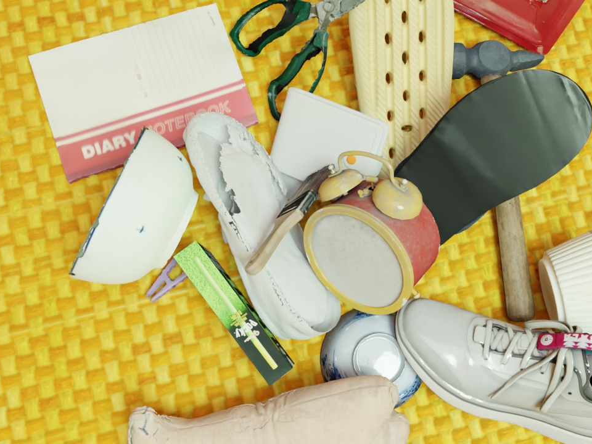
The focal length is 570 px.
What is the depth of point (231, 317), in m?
0.542
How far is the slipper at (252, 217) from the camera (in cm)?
56.5
